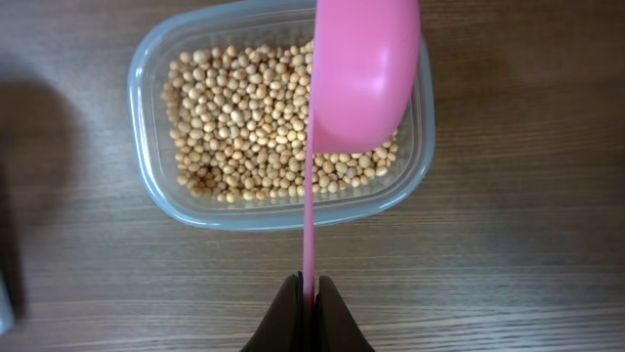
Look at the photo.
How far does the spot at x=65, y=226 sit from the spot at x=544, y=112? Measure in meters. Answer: Just about 0.378 m.
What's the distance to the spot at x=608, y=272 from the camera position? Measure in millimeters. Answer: It's about 237 mm away.
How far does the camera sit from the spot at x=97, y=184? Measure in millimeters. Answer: 246 mm from the camera.
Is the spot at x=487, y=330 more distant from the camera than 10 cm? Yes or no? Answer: yes
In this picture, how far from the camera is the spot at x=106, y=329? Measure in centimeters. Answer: The camera is 25.5 cm from the spot at x=106, y=329.
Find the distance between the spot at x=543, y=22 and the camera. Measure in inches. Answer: About 8.9 in from the camera.
